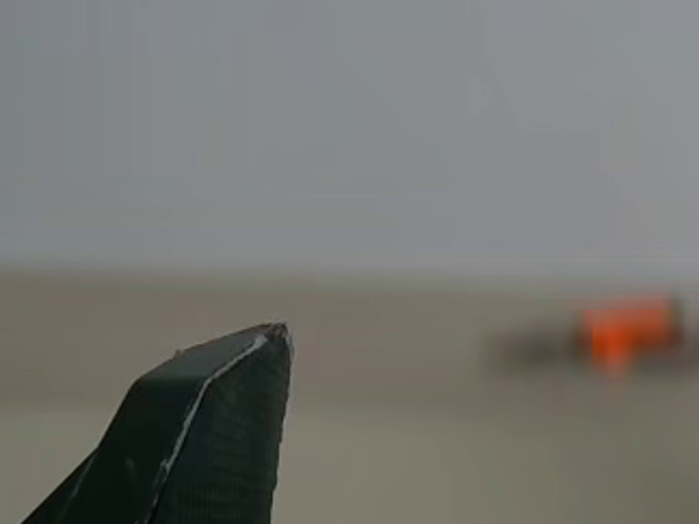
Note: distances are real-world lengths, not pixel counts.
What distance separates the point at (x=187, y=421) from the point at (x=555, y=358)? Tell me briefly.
They're about 445 mm apart.
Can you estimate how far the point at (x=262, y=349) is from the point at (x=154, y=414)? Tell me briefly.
Around 22 mm.
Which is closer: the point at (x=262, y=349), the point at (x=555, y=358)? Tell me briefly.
It's the point at (x=262, y=349).
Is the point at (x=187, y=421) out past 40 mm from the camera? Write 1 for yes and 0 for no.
1
